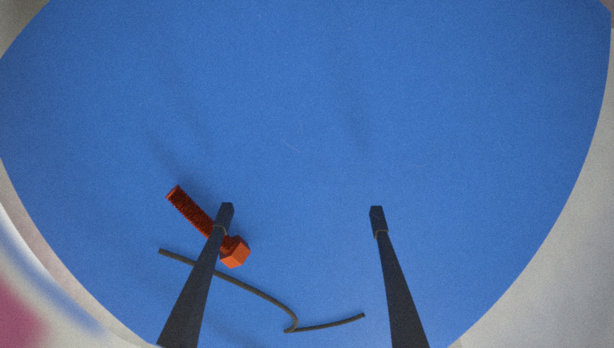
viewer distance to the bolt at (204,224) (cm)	17
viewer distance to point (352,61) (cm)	13
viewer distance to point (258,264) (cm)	22
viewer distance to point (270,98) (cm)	14
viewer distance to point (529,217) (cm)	19
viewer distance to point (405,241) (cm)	20
